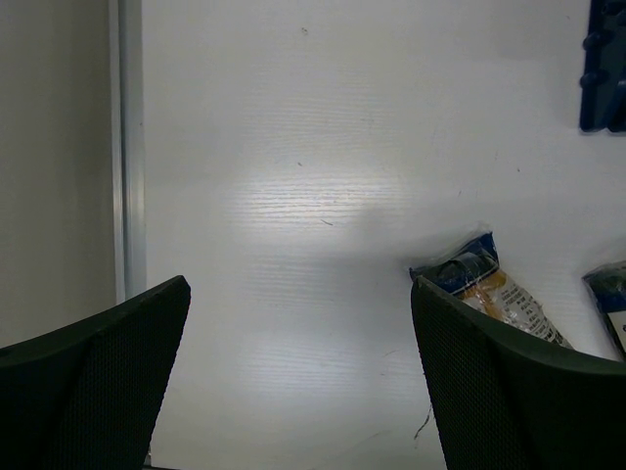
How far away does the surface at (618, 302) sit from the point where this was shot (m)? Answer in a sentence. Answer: The depth is 0.292 m.
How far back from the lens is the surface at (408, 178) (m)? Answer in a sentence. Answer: It's 0.334 m away.
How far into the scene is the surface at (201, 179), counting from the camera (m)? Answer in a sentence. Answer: The depth is 0.361 m.
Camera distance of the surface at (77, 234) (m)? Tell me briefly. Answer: About 0.385 m from the camera.
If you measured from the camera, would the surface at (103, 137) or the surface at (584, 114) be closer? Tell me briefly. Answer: The surface at (584, 114), I think.
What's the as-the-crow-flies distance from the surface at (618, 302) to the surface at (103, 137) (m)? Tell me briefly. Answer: Approximately 0.473 m.
